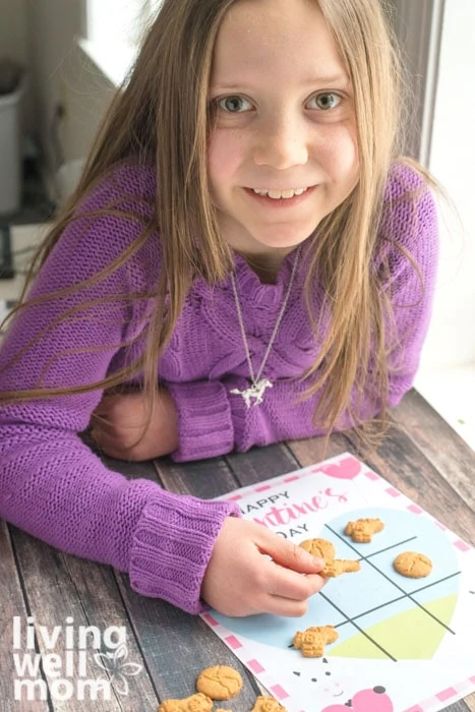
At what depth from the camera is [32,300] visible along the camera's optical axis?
1.00 m

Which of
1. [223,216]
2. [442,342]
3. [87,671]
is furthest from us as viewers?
[442,342]

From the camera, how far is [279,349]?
1.09 meters

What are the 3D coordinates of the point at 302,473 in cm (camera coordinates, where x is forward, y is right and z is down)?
(106, 7, 13)

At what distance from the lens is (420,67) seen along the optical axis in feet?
3.62

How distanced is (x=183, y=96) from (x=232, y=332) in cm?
28

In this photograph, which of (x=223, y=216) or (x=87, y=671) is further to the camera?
(x=223, y=216)

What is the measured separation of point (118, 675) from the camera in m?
0.81

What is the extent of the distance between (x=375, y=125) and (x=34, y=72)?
1.61 meters

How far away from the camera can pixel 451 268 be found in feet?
4.07

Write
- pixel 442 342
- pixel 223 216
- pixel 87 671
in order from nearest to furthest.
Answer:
pixel 87 671, pixel 223 216, pixel 442 342

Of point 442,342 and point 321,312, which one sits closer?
point 321,312

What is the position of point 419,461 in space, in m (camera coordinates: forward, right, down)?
(1.09, 0.20, 0.12)

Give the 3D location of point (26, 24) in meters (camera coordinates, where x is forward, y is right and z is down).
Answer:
(2.35, -0.50, -0.78)

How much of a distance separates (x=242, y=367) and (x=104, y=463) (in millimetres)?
185

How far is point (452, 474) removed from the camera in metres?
1.07

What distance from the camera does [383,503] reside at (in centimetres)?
101

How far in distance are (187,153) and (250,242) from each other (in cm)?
17

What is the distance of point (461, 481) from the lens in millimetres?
1061

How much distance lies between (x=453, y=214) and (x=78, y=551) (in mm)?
602

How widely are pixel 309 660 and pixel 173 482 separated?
11.5 inches

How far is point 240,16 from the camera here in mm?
834

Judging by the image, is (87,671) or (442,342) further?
(442,342)
